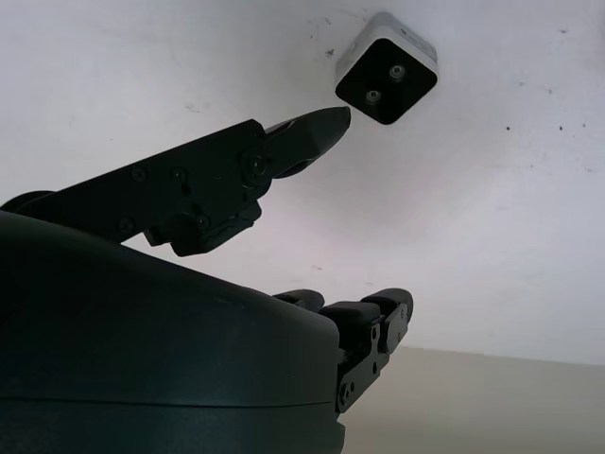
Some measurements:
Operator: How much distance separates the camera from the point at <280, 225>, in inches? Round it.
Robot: 14 inches
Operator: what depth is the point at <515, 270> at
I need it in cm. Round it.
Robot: 36 centimeters
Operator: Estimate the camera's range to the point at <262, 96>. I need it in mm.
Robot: 230 millimeters
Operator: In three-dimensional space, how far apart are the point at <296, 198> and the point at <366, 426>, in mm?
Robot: 654 millimeters
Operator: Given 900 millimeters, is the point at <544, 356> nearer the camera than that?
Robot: yes
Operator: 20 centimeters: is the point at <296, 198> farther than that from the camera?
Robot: yes
